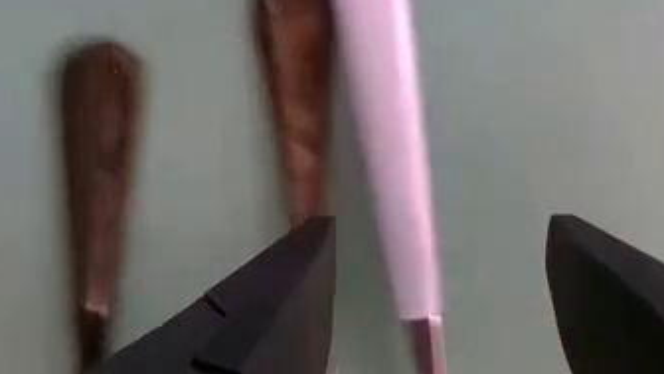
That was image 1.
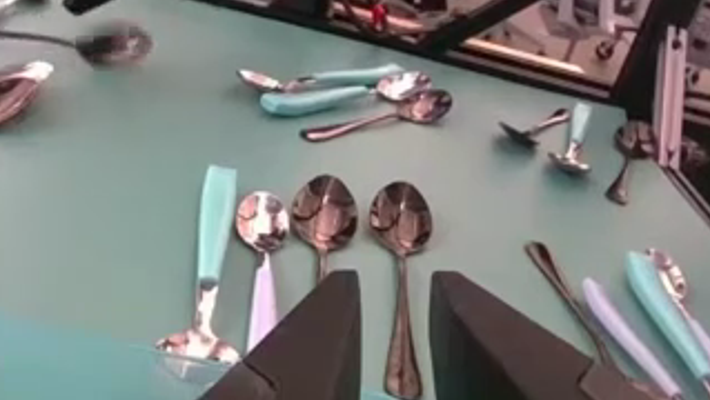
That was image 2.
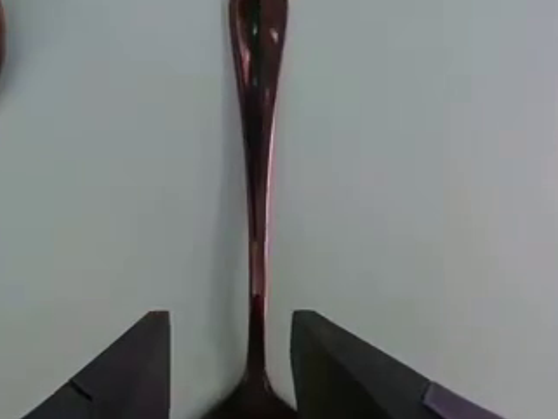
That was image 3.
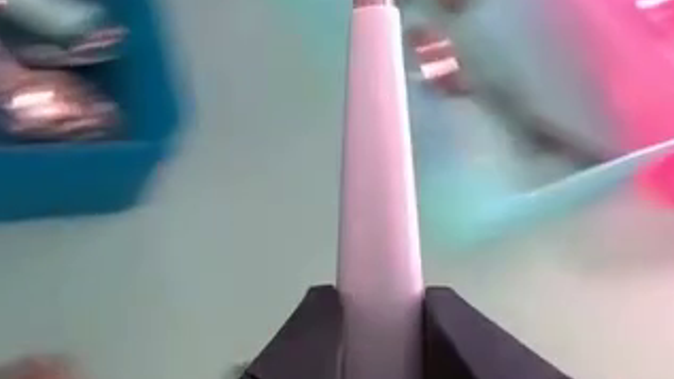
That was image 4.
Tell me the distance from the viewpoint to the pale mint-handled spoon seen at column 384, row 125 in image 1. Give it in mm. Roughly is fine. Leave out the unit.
131
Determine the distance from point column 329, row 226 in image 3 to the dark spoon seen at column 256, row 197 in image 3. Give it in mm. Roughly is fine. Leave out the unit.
22
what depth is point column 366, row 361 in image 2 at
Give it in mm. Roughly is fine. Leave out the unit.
335
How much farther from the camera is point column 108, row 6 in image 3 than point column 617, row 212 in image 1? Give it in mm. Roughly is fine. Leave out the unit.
34
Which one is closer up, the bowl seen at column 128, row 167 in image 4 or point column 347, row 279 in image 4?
point column 347, row 279 in image 4
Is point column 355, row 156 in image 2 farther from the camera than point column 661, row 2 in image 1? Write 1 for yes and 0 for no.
1
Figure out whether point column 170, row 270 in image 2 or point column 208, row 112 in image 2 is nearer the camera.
point column 170, row 270 in image 2
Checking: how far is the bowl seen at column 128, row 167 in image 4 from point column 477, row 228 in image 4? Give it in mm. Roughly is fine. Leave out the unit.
198
